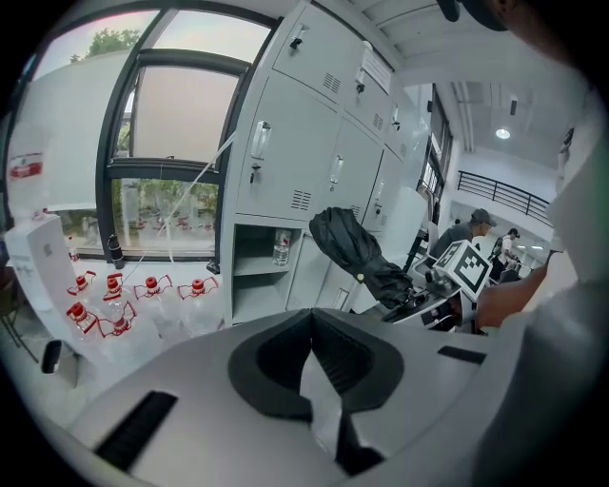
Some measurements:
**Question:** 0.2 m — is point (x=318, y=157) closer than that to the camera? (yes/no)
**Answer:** No

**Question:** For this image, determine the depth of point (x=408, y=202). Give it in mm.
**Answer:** About 824 mm.

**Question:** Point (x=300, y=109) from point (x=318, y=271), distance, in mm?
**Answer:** My estimate is 568 mm.

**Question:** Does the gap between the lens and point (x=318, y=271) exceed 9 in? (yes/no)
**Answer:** Yes

